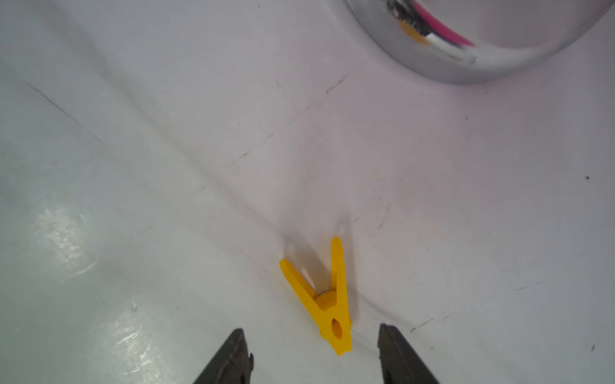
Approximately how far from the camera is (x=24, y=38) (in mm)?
93

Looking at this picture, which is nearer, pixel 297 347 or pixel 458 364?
pixel 297 347

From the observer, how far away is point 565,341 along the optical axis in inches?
7.26

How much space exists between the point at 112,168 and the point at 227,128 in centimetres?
5.0

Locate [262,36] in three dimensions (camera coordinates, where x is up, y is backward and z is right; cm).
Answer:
(6.3, -11.0, -2.0)

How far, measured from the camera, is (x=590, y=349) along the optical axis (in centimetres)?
19.2

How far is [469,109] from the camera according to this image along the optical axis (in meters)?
0.136

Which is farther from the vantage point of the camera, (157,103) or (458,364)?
(458,364)

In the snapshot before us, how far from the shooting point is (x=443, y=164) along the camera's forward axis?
139mm

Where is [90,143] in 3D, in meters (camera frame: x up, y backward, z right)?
(0.019, -0.103, -0.089)

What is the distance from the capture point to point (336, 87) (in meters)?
0.120

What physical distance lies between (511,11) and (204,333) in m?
0.200

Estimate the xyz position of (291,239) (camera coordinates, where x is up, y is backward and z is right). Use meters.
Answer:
(-0.022, -0.129, -0.008)

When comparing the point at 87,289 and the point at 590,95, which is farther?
the point at 590,95

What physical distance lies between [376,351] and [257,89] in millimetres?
152

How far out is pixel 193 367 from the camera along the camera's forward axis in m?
0.131

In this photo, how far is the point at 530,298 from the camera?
17.0 centimetres

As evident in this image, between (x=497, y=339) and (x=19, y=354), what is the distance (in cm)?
26.3

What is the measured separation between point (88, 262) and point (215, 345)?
70 mm

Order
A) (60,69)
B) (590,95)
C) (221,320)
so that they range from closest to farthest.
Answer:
(60,69) < (221,320) < (590,95)

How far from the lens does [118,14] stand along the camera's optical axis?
98mm

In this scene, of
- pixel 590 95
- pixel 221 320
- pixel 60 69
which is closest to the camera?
pixel 60 69

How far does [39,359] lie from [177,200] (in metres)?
0.093
